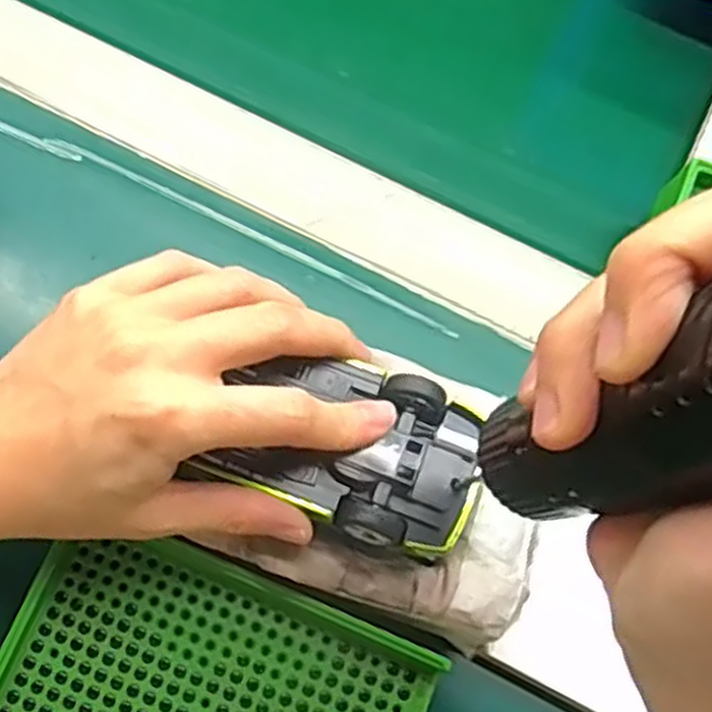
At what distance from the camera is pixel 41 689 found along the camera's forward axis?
0.25m

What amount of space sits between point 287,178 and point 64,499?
0.599ft

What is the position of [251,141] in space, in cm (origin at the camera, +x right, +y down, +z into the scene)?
(-4.8, -8.9, 35.7)

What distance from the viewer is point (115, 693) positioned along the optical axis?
0.25 m

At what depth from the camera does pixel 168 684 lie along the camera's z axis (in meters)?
0.26

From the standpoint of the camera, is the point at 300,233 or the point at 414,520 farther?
the point at 300,233

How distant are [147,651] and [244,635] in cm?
3.3

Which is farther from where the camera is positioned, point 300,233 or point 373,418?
point 300,233

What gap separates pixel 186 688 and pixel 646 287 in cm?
19.3

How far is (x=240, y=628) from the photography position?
270 millimetres

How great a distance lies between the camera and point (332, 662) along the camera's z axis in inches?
10.71

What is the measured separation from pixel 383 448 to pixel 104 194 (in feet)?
0.55

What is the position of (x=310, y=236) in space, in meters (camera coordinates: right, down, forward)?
(-0.022, -0.048, 0.348)

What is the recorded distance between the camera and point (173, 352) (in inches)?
8.97

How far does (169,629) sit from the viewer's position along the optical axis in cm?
26.3

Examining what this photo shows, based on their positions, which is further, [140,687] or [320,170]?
[320,170]

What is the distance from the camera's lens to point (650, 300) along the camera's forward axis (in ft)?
0.49

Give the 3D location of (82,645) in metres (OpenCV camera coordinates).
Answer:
(-0.092, 0.098, 0.255)

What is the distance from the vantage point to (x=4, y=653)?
240mm

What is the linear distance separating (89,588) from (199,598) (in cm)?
3.8

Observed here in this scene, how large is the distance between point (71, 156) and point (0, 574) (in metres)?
0.18
